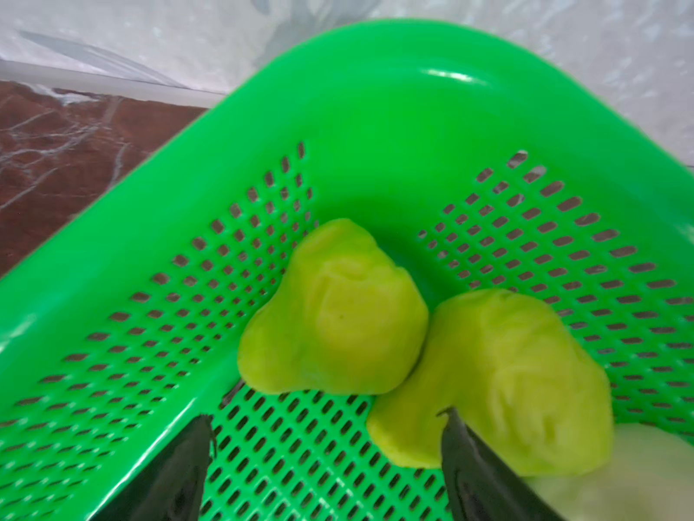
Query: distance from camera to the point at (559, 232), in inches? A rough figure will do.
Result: 4
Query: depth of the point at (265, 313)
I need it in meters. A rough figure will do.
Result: 0.13
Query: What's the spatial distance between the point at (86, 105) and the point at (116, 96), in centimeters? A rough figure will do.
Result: 2
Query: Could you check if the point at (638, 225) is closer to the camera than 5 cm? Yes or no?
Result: no
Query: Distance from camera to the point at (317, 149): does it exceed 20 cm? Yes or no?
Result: no
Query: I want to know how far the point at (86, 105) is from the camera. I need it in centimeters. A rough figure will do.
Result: 17
